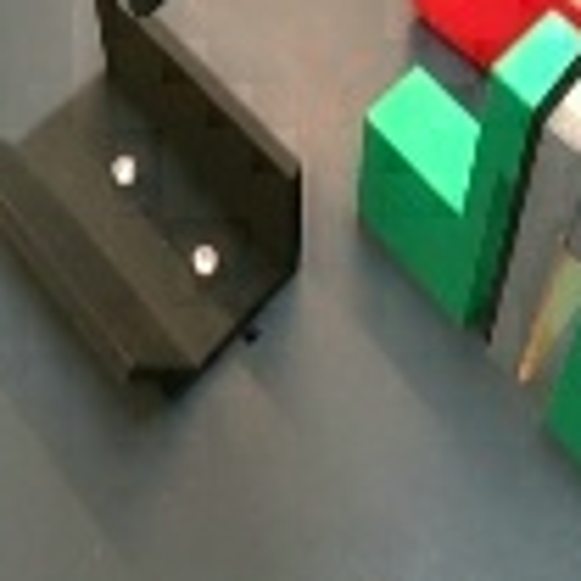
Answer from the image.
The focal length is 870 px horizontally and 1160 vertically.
Q1. Distance of the fixture at x=148, y=198 relative to point x=136, y=192?
A1. 0.2 in

Q2. From this vantage point, how far off is the fixture at x=148, y=198?
A: 7.9 in B: 14.5 in
A2. B

Q3. i need the depth for point x=561, y=460
A: 12.7 in B: 20.8 in
A3. A

Q4. What is the distance between the camera and point x=466, y=444?
A: 12.8 in B: 7.7 in
A4. A

Q5. Please verify whether the lens is less than 9 in from point x=86, y=231.
A: No B: Yes
A5. A

